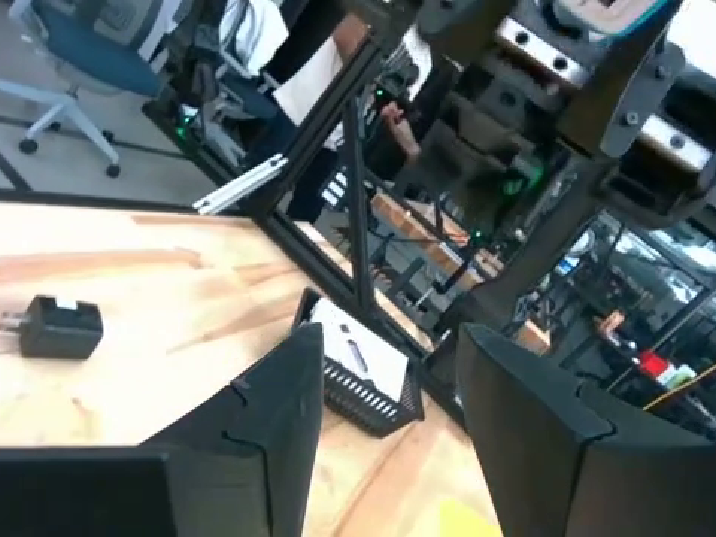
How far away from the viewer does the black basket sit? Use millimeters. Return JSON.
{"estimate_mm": 462}

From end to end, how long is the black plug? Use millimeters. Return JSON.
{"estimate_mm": 63}

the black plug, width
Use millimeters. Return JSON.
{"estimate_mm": 38}

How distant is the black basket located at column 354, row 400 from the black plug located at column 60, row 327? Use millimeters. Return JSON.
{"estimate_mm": 261}

